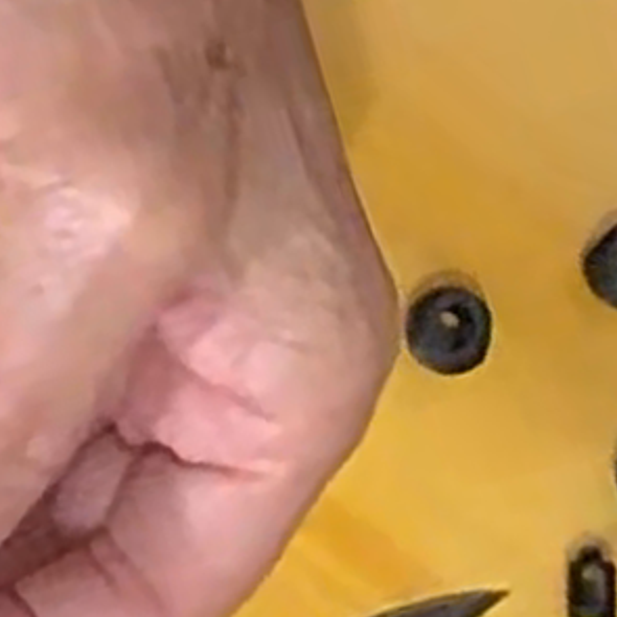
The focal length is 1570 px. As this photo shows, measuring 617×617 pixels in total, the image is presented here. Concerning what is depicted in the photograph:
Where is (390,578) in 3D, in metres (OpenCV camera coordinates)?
(0.016, 0.055, 0.324)

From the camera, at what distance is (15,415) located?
172 millimetres

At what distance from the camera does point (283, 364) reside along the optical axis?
0.19m

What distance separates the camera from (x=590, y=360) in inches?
13.33

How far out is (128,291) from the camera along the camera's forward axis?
0.17 meters

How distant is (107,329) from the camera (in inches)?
6.63

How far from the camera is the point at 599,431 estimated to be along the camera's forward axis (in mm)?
337

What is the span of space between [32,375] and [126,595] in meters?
0.04

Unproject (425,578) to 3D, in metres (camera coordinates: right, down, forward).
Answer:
(0.023, 0.055, 0.326)

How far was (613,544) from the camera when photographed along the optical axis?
0.33 m

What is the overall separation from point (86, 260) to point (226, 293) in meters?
0.03

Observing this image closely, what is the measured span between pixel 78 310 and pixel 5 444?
0.02 metres

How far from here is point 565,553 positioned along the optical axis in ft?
1.08

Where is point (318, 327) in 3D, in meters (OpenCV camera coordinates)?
(0.001, 0.002, 0.188)

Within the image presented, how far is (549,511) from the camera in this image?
0.33 m
